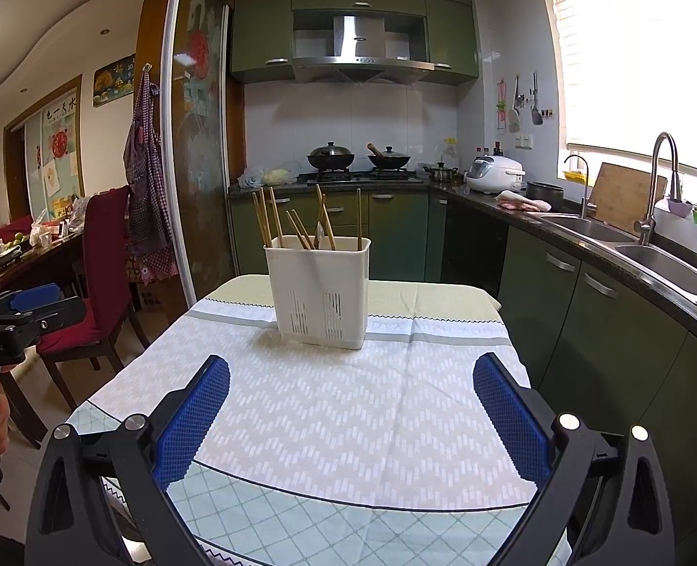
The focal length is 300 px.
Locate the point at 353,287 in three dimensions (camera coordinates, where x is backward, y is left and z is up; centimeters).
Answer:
(-39.5, -0.6, -0.6)

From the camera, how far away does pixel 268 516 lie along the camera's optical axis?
0.676 ft

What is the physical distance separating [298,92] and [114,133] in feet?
5.714

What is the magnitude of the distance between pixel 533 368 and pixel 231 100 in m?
2.242

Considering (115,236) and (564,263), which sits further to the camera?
(115,236)

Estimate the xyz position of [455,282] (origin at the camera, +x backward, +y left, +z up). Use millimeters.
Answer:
(-1570, -586, 1)

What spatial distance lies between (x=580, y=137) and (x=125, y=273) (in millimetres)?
2394

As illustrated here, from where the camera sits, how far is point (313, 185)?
177.2 centimetres

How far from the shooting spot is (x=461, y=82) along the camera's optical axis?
1.864 m

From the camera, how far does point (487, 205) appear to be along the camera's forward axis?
3.787 ft

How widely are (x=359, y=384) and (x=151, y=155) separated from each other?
1.307 meters

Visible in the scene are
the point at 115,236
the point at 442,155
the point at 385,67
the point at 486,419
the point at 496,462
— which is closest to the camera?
the point at 496,462

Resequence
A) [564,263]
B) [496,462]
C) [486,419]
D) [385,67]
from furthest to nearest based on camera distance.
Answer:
[385,67], [564,263], [486,419], [496,462]

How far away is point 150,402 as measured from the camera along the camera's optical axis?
0.322m

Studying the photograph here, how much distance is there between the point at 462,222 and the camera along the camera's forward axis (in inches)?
55.70

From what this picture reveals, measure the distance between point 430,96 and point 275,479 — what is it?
2602mm

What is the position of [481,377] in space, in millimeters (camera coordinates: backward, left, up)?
(-101, -50, -36)

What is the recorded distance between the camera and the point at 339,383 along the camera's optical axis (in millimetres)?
378

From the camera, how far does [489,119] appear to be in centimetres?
172.2

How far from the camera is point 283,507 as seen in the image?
8.52 inches

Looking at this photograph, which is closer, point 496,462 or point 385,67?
point 496,462

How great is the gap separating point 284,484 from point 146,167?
136.1 centimetres

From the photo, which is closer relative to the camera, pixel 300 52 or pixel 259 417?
pixel 259 417
